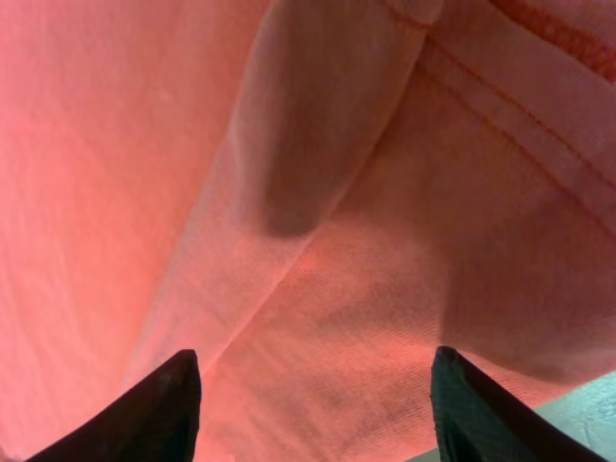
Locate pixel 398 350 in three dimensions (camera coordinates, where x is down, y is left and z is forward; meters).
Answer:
(0.036, -0.027, 0.125)

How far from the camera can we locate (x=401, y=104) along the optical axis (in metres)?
0.10

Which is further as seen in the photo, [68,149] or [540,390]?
[68,149]

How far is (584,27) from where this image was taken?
78mm

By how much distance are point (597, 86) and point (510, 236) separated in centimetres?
3.6

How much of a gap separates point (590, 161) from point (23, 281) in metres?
0.32

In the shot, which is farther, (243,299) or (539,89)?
(243,299)

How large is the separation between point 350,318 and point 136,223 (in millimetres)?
108

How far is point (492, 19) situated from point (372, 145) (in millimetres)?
38

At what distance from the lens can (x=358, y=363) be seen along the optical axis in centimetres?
13.5

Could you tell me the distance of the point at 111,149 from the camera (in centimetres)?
17.9

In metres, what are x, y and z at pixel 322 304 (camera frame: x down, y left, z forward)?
(0.024, -0.005, 0.135)

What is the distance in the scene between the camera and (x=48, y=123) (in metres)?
0.20

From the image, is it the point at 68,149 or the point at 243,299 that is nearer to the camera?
the point at 243,299

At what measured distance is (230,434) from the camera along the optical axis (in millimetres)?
188

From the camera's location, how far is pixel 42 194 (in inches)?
8.87

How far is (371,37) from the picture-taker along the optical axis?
3.60 inches

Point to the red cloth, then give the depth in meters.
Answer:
[290, 153], 0.112 meters
